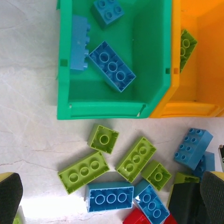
Is the orange bin at (x=175, y=52) positioned to the left or right of the gripper in this frame?

Right

Is the green bin at (x=63, y=70) positioned to the left or right of the gripper in this frame?

Left

If we only count the gripper's forward direction, how far is the green bin at (x=63, y=70) from the fingertips? No need to be exact. Don't use digits.

One hundred three millimetres

would 190 millimetres of forward travel leave the gripper short of the orange bin at (x=175, y=52)

No

Gripper-frame vertical error to the orange bin at (x=175, y=52)? No need to be exact. Don't use digits.

Up forty-four millimetres

on the wrist cam picture how far up or down is the green bin at (x=63, y=70) from where the fingers aim
No need to be exact. Don't use digits.

Up thirty-three millimetres

